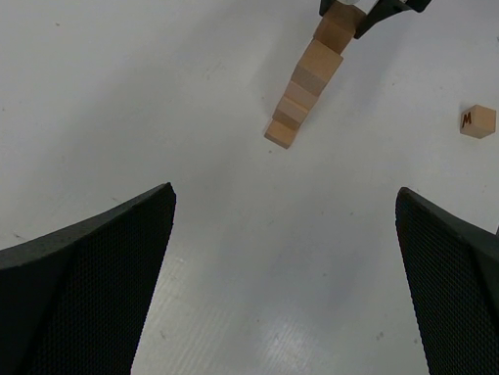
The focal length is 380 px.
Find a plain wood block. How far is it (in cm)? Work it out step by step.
Pixel: (278, 133)
Edges: (268, 127), (293, 140)
Span in pixels = sqrt((293 - 268)^2 + (140 - 127)^2) = 28 px
Actual span ≈ 3.1 cm
Depth = focal length * actual span / span in pixels = 380 * 3.1 / 28 = 42.1 cm
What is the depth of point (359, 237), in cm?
41.7
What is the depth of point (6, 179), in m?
0.358
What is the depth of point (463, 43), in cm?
53.3
